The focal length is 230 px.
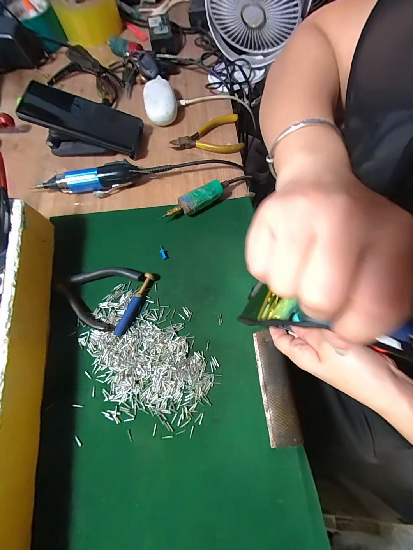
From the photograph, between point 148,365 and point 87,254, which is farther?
point 87,254

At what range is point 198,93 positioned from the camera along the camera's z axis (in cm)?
42.4

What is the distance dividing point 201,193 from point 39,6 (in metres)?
0.619

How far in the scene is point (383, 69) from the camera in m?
0.174

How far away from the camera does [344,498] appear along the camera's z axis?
0.691 metres

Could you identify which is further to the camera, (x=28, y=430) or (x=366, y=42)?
(x=28, y=430)

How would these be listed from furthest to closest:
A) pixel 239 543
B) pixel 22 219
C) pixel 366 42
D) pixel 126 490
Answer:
1. pixel 22 219
2. pixel 126 490
3. pixel 239 543
4. pixel 366 42

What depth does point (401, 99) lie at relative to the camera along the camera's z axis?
0.549 ft

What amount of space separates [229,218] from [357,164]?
172 mm

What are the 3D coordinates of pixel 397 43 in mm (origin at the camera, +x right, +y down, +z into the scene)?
(140, -170, 166)

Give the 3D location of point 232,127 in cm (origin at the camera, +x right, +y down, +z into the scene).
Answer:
(4.7, -26.5, 40.7)

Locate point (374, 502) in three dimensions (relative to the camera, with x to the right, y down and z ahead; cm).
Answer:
(50.1, 67.8, 67.4)

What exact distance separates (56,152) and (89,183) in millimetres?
124

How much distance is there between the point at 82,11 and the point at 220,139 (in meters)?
0.432

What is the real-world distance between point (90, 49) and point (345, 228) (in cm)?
71.3

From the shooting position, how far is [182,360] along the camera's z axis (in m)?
0.273

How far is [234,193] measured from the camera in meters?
0.352

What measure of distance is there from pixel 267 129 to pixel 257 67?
32.3cm

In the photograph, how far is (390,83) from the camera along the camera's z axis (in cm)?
17.1

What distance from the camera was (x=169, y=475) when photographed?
0.785 ft

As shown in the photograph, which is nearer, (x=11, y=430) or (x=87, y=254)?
(x=11, y=430)

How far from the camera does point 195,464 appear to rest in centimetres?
24.1

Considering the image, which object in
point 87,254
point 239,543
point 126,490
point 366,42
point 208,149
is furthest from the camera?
point 208,149
